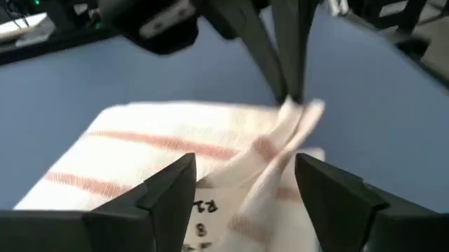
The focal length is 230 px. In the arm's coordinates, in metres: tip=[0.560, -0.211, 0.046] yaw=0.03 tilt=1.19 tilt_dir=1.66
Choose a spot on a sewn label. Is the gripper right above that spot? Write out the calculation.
Sewn label: at (217, 202)
Spot straight below the gripper: (251, 193)
Offset right in the image: about -0.020 m
Offset up in the image: about -0.001 m
Image right, in the arm's axes = (cos(yaw), sin(yaw)) = (cos(0.03), sin(0.03)) = (1.000, 0.030)
Image up, in the arm's axes = (-sin(yaw), cos(yaw)) = (-0.030, 1.000)
Move = offset right * image right + offset up * image up = -0.020 * (1.000, 0.030) + (-0.001) * (-0.030, 1.000) = (-0.020, -0.002) m
New position = tip + move = (0.560, -0.211) + (-0.020, -0.002) = (0.540, -0.213) m
Distance to move = sqrt((-0.020)^2 + (-0.002)^2) = 0.02010 m
Lined up (within 0.02 m)? 0.02010 >= 0.02, so no
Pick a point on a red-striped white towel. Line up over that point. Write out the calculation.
Red-striped white towel: at (243, 138)
Spot straight below the gripper: (251, 193)
Offset right in the image: about -0.002 m
Offset up in the image: about 0.041 m
Image right, in the arm's axes = (cos(yaw), sin(yaw)) = (cos(0.03), sin(0.03)) = (1.000, 0.030)
Image up, in the arm's axes = (-sin(yaw), cos(yaw)) = (-0.030, 1.000)
Move = offset right * image right + offset up * image up = -0.002 * (1.000, 0.030) + 0.041 * (-0.030, 1.000) = (-0.003, 0.041) m
New position = tip + move = (0.560, -0.211) + (-0.003, 0.041) = (0.557, -0.170) m
Distance to move = sqrt((-0.003)^2 + 0.041^2) = 0.041 m
Already lined up (within 0.02 m)? 0.041 >= 0.02, so no
